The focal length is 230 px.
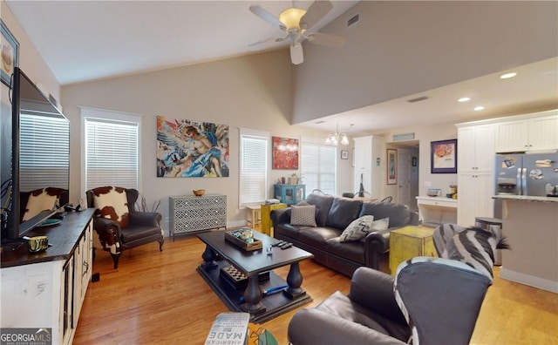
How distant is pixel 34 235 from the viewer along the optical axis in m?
1.63

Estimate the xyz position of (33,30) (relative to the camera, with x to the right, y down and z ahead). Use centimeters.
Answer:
(-234, -135, 221)

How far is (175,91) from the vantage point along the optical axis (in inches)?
176

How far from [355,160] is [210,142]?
13.9 feet

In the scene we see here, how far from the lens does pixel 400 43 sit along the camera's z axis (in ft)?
12.2

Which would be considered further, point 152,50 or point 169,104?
point 169,104

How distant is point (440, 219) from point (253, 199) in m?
4.46

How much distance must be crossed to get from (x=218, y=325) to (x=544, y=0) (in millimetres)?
4292

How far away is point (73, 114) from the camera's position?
3.65 meters

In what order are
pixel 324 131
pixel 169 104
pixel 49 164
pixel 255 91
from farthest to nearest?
1. pixel 324 131
2. pixel 255 91
3. pixel 169 104
4. pixel 49 164

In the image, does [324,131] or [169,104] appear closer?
[169,104]

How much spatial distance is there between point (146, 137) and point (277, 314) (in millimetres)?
3753

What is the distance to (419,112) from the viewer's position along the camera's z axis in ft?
15.1

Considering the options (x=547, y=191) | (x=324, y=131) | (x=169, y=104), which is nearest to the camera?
(x=547, y=191)

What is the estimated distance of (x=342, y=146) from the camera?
7.32 metres

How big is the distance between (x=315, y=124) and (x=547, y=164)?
4.12 meters

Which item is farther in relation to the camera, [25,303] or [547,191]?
[547,191]

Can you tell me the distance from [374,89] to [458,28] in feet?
4.28

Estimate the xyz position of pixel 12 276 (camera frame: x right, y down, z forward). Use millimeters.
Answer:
(-1387, 542, 1209)

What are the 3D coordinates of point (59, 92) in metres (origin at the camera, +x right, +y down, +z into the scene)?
(-3.31, -1.21, 3.51)

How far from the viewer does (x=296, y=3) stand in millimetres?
3738

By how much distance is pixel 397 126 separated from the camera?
5.98 metres

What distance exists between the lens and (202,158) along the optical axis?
480 centimetres
